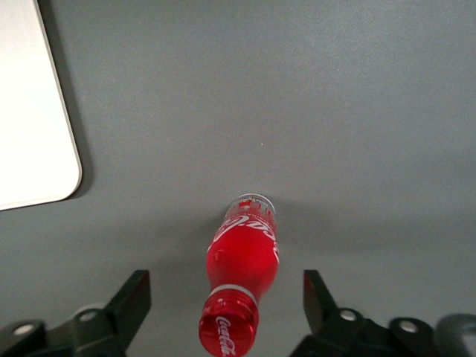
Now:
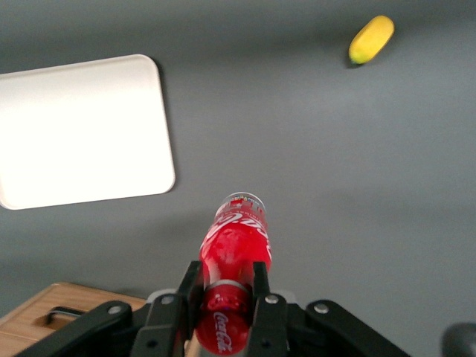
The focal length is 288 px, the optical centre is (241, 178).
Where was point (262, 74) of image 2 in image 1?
out of view
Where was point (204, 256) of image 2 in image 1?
moved
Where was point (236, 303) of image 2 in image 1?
moved
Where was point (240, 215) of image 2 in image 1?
moved
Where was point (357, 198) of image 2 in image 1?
[426, 189]
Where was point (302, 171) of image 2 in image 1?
[317, 141]
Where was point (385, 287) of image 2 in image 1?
out of view
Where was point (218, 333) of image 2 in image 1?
moved
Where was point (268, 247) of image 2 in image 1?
moved
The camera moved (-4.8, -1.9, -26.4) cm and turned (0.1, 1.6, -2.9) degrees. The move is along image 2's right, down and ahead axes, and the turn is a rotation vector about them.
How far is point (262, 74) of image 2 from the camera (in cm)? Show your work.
Match in image 1: out of view, so can't triangulate
Depth ≈ 52.7 cm
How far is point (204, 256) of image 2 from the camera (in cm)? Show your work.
Match in image 1: it moved, so can't triangulate
Depth ≈ 17.0 cm
